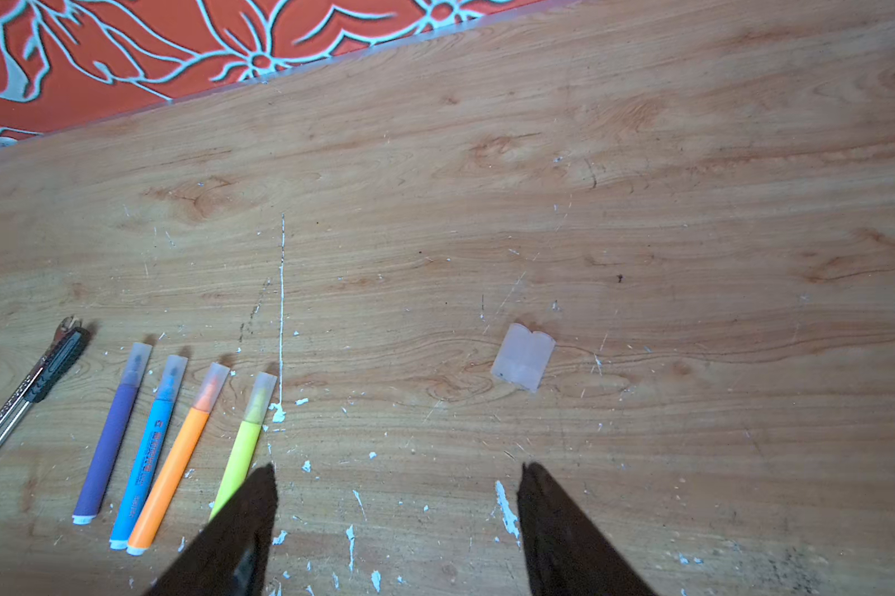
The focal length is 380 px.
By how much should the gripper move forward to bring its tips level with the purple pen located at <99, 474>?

roughly 14.4 cm

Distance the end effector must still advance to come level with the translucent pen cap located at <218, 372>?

roughly 18.3 cm

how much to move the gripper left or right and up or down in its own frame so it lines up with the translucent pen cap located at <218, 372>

left by 14.6 cm / down by 12.5 cm

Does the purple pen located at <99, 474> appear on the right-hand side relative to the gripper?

no

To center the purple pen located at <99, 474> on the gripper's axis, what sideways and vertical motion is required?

left by 24.0 cm / down by 19.0 cm

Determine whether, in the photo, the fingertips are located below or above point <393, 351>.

below

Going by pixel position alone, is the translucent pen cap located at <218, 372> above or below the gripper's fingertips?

above

